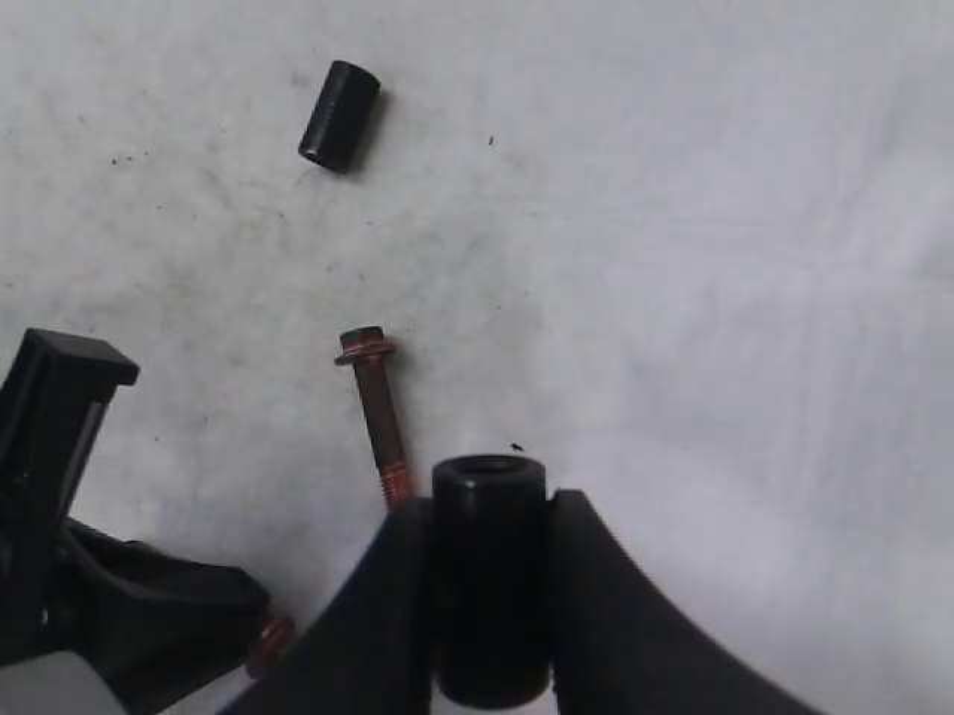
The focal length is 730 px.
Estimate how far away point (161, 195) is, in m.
0.27
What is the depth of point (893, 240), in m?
0.22
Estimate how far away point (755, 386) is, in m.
0.22
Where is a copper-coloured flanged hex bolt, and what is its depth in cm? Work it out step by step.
Location: (365, 349)
Edges: (356, 330), (409, 475)
Apparent size = sqrt((409 - 356)^2 + (475 - 330)^2) = 154 px
Real size ≈ 5.0 cm
Depth = focal length * real size / apparent size = 730 * 5.0 / 154 = 23.7 cm
